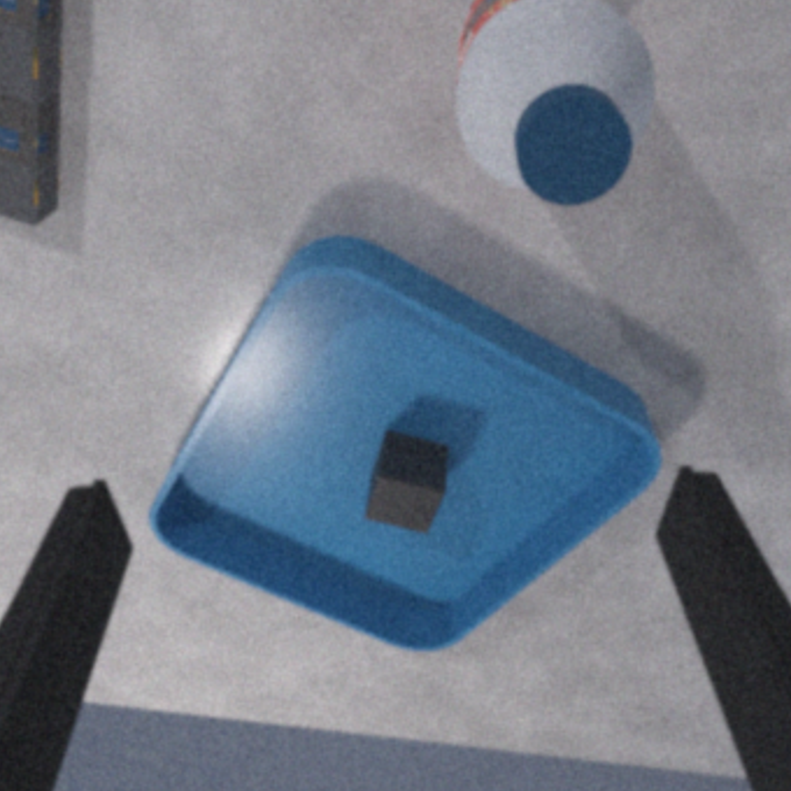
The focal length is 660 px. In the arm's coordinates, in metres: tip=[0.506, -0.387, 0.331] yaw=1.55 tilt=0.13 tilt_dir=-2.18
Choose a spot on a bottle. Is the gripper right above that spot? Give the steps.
Bottle: pixel (543, 59)
Spot straight below the gripper: (444, 82)
Error right in the picture ≈ 0.031 m
Error up in the picture ≈ 0.039 m
Picture right, in the arm's axes = (cos(yaw), sin(yaw)) = (cos(1.55), sin(1.55)) = (0.021, 1.000)
Picture up, in the arm's axes = (-sin(yaw), cos(yaw)) = (-1.000, 0.021)
Move = error right × picture right + error up × picture up = 0.031 × (0.021, 1.000) + 0.039 × (-1.000, 0.021) = (-0.038, 0.032) m
New position = tip + move = (0.506, -0.387) + (-0.038, 0.032) = (0.468, -0.355) m
Distance to move = √((-0.038)² + 0.032²) = 0.050 m
Lined up (within 0.02 m)? 0.050 ≥ 0.02, so no
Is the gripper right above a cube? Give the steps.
Cube: pixel (408, 482)
Spot straight below the gripper: (444, 82)
Error right in the picture ≈ -0.014 m
Error up in the picture ≈ -0.231 m
Picture right, in the arm's axes = (cos(yaw), sin(yaw)) = (cos(1.55), sin(1.55)) = (0.021, 1.000)
Picture up, in the arm's axes = (-sin(yaw), cos(yaw)) = (-1.000, 0.021)
Move = error right × picture right + error up × picture up = -0.014 × (0.021, 1.000) + (-0.231) × (-1.000, 0.021) = (0.231, -0.019) m
New position = tip + move = (0.506, -0.387) + (0.231, -0.019) = (0.737, -0.406) m
Distance to move = √(0.231² + (-0.019)²) = 0.232 m
Lined up (within 0.02 m)? 0.232 ≥ 0.02, so no
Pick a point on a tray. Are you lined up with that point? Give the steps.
Tray: pixel (333, 422)
Spot straight below the gripper: (444, 82)
Error right in the picture ≈ -0.068 m
Error up in the picture ≈ -0.223 m
Picture right, in the arm's axes = (cos(yaw), sin(yaw)) = (cos(1.55), sin(1.55)) = (0.021, 1.000)
Picture up, in the arm's axes = (-sin(yaw), cos(yaw)) = (-1.000, 0.021)
Move = error right × picture right + error up × picture up = -0.068 × (0.021, 1.000) + (-0.223) × (-1.000, 0.021) = (0.222, -0.073) m
New position = tip + move = (0.506, -0.387) + (0.222, -0.073) = (0.728, -0.460) m
Distance to move = √(0.222² + (-0.073)²) = 0.234 m
Lined up (within 0.02 m)? 0.234 ≥ 0.02, so no
